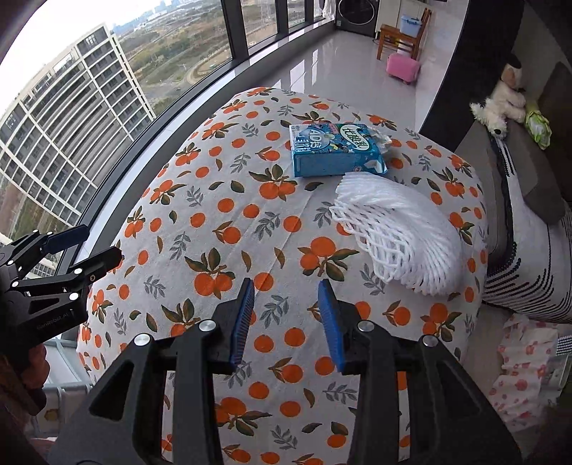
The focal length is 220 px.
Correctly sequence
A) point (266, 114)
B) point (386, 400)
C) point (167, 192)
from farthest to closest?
1. point (266, 114)
2. point (167, 192)
3. point (386, 400)

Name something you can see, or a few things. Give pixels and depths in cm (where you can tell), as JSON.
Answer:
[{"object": "orange-print cloth", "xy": [214, 229], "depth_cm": 25.0}, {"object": "striped throw", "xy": [518, 229]}, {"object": "white foam fruit net", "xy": [397, 235]}, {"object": "blue drink carton", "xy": [334, 149], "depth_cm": 23.4}, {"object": "plush dog", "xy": [501, 104]}]

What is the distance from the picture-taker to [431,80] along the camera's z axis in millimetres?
864

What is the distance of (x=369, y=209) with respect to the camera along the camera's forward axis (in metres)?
0.218

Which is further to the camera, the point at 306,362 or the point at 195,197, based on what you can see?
the point at 195,197

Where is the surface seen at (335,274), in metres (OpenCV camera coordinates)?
(0.053, 0.044, 0.221)

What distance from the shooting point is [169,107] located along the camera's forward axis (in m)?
1.055

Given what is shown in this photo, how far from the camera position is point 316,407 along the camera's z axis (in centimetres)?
16.7

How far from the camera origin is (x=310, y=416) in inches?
6.39

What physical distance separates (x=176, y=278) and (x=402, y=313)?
25.4 cm

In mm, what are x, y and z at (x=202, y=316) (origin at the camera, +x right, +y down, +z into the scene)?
(-87, 90, 209)

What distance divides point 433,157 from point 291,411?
395 millimetres

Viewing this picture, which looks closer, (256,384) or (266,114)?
(256,384)

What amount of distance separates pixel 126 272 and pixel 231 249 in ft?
0.520

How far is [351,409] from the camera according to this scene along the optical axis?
0.162m

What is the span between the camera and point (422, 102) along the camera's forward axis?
3.424 ft

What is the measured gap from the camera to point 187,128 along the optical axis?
106.9 centimetres

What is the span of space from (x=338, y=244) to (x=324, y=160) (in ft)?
0.318
